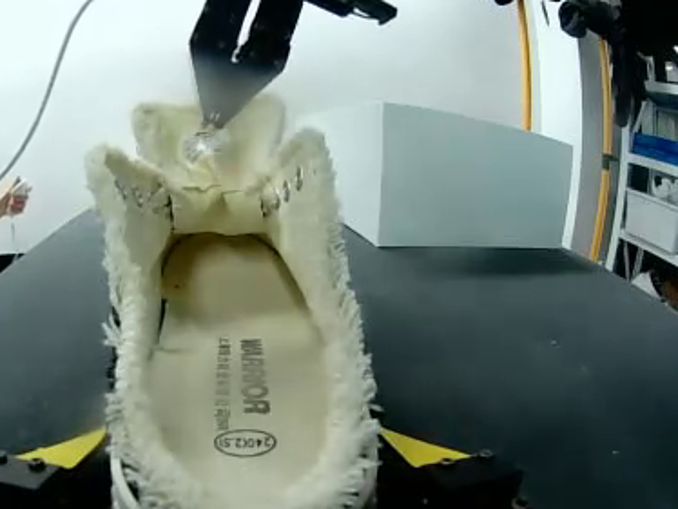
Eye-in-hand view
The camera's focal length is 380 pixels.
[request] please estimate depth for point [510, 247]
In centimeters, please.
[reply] Point [510, 247] sits about 43 centimeters away.
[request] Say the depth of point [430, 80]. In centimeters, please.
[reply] It's about 126 centimeters away.
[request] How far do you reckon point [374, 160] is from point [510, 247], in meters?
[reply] Approximately 0.20 meters.
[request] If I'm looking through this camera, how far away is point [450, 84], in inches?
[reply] 49 inches.
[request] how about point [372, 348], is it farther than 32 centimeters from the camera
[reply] no
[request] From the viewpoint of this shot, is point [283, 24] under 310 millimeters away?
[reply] yes
